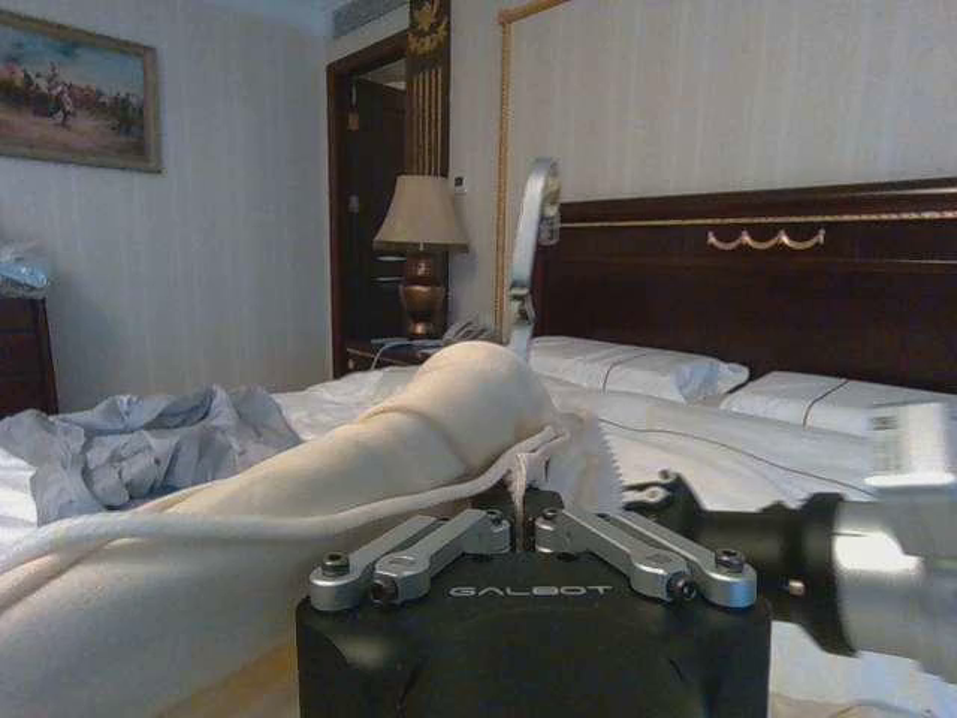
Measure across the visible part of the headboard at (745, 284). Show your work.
Real span ≈ 52.5 cm
Edge pixels: (745, 192), (745, 364)
Span in pixels = 364 - 192 = 172 px
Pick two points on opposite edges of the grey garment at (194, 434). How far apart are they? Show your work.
Real span ≈ 50.4 cm
Edge pixels: (38, 466), (283, 417)
Span in pixels = √((283 - 38)² + (466 - 417)²) = 250 px
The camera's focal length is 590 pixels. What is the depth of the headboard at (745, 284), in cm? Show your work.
Depth = focal length · real span / span in pixels = 590 · 52.5 / 172 = 180.1 cm
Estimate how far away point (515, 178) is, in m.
2.519
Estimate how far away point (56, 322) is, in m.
2.831
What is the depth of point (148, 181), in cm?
301.4
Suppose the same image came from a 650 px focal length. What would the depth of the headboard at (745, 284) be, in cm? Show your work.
Depth = focal length · real span / span in pixels = 650 · 52.5 / 172 = 198.4 cm
